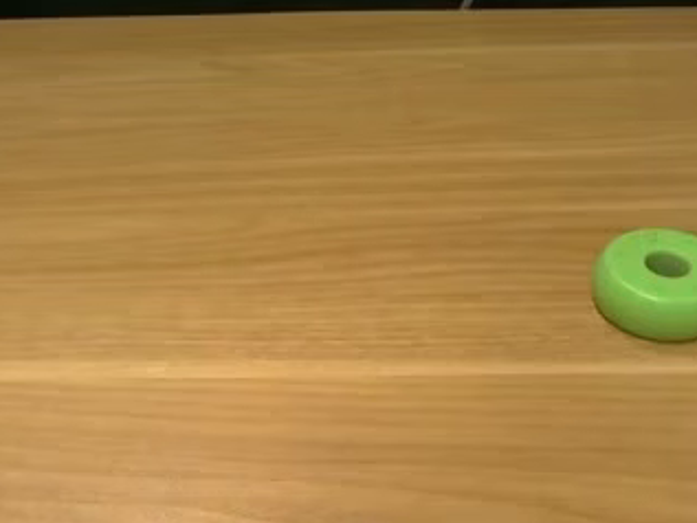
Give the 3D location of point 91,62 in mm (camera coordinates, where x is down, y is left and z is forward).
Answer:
(-120, 157, 541)

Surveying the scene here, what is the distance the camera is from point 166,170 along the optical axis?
1.422ft

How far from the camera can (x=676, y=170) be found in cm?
42.0

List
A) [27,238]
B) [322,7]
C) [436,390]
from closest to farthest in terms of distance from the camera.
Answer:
[436,390], [27,238], [322,7]

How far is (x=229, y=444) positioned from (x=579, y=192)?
21.3 cm

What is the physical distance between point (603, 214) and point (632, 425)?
0.433 ft

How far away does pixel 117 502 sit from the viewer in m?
0.26

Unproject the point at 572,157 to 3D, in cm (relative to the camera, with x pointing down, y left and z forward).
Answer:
(-5.1, -11.1, 43.3)

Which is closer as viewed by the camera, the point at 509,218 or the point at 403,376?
the point at 403,376

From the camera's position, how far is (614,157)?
1.416ft

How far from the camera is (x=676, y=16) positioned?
57.8 centimetres

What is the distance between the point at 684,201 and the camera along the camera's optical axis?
398 millimetres

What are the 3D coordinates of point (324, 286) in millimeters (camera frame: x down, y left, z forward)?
(11, 10, 352)

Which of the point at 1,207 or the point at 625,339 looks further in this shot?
the point at 1,207

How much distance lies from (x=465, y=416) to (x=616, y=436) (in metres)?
0.05

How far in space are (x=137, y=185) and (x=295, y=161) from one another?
0.256 feet

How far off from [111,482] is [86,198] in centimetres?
18.1

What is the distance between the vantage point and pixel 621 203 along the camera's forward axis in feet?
1.30

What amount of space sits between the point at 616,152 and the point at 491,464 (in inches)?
8.65

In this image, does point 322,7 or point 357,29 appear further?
point 322,7

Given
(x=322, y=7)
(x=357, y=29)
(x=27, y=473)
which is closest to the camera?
(x=27, y=473)

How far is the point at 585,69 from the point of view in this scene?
516 mm

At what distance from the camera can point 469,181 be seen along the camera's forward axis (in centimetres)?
41.6
